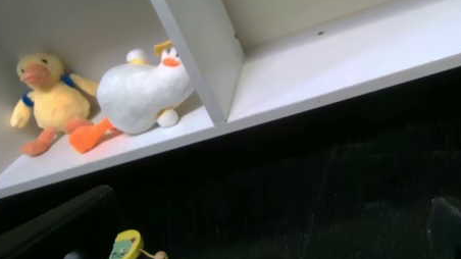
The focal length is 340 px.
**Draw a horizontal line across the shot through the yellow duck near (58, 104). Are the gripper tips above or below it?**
The gripper tips appear below the yellow duck near (58, 104) in the shot.

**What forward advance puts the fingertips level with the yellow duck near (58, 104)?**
11.4 inches in the pointing direction.

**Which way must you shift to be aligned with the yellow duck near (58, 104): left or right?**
Easy: left.

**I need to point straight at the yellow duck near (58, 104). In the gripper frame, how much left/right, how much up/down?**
Go 11.3 inches to the left and 5.5 inches down.

